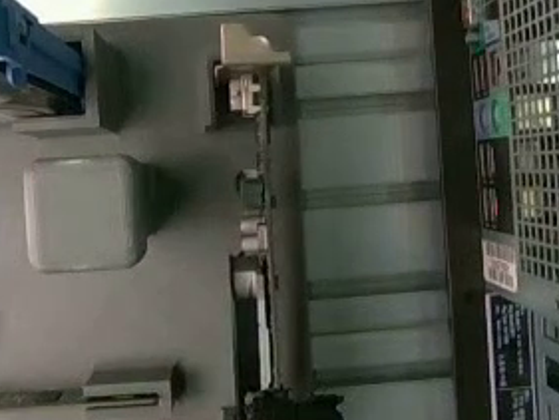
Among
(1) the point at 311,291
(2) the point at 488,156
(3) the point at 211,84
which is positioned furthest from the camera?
(1) the point at 311,291

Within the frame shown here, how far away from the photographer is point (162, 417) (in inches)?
13.23

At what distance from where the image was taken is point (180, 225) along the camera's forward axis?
1.099ft

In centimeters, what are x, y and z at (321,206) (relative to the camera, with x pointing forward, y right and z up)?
(34.3, 1.8, 0.2)

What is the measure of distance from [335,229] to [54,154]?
0.409 feet

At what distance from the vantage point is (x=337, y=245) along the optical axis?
344mm

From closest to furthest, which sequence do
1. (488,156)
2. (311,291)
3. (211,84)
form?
1. (211,84)
2. (488,156)
3. (311,291)

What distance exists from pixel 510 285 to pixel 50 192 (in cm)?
18.6

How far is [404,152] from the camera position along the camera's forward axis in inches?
13.47

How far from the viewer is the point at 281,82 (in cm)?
34.0

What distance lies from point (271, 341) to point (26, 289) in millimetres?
126

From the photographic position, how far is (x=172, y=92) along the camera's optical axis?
0.332 m

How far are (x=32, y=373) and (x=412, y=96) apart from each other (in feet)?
0.664

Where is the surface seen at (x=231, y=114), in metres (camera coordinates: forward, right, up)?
(0.320, -0.020, 0.039)

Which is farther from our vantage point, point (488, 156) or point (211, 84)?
point (488, 156)

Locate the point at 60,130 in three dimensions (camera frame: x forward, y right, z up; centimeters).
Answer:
(29.5, -8.4, 3.0)

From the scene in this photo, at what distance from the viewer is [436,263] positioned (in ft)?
1.133

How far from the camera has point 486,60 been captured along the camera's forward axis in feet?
1.009

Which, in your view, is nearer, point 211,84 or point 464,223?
point 211,84

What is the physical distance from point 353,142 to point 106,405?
0.150 metres

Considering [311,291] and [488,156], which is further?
[311,291]

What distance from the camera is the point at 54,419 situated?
334 mm

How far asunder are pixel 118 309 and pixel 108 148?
6.9 cm
